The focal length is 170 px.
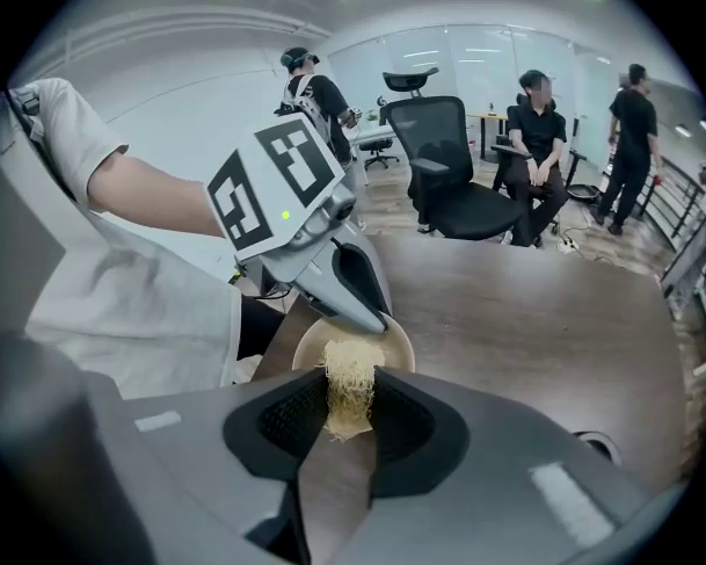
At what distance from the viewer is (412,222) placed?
1526 millimetres

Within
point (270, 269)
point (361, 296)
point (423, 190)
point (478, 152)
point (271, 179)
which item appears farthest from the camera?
point (478, 152)

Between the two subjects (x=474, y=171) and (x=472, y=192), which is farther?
(x=474, y=171)

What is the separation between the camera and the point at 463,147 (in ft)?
2.620

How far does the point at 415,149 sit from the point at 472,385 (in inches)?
44.05

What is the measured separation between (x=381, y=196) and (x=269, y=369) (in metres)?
2.145

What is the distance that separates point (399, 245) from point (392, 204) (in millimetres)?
1711

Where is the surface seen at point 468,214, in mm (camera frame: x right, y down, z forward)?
(581, -343, 750)

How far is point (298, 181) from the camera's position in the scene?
9.9cm

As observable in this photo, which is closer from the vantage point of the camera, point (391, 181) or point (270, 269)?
point (270, 269)

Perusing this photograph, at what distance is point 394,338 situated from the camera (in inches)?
6.65

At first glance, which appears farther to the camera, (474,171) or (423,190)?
(474,171)

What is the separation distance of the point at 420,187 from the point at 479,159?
256.6cm

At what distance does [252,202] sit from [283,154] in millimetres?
37

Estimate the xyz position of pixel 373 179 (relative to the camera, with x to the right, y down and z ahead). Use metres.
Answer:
(0.312, -1.546, 2.386)

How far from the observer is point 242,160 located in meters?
0.075

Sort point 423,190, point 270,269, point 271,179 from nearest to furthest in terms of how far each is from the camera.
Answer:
1. point 271,179
2. point 270,269
3. point 423,190

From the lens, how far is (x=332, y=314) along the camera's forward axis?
15.5cm

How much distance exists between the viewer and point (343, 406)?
3.68 inches

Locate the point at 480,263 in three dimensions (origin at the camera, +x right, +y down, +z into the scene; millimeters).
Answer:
(204, -30, 243)

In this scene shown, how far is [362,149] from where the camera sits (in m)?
2.586

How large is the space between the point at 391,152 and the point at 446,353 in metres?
3.569

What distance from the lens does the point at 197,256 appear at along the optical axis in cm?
144.0
